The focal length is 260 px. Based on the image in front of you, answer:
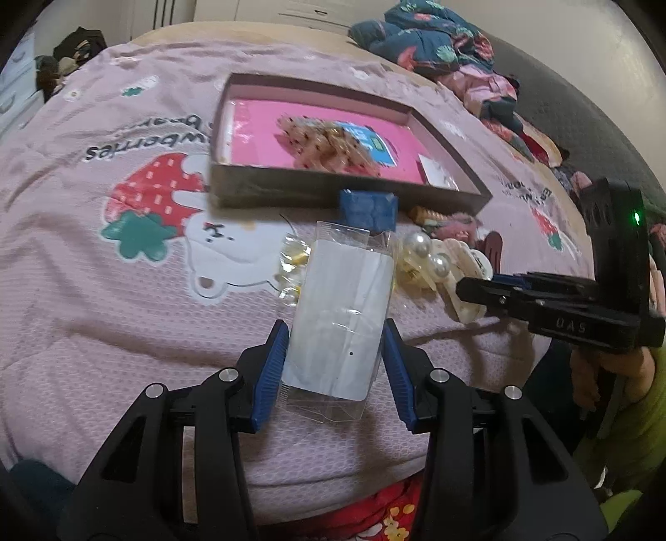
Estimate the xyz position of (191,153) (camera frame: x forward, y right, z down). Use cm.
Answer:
(19.6, -13.1, -10.4)

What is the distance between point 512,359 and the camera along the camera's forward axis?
19.2cm

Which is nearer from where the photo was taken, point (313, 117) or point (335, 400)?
point (335, 400)

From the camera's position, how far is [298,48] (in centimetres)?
47.3

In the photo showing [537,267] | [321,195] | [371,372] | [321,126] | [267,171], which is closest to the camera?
[371,372]

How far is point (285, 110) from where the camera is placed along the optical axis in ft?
0.944

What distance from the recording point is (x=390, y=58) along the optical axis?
92.2 cm

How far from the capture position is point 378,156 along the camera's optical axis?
11.23 inches

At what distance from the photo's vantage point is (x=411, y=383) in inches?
2.93

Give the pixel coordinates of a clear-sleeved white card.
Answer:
(341,321)

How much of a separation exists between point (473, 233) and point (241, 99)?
0.325m

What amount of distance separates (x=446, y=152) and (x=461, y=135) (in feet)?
0.635

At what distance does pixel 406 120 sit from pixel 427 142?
0.067 metres

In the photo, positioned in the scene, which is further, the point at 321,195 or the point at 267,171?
the point at 321,195

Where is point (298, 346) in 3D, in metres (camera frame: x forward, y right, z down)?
(0.106, -0.015, 0.035)

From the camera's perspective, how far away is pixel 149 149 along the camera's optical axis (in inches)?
7.15

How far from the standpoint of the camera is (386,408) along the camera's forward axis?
0.135 meters

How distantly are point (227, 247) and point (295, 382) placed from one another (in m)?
0.097
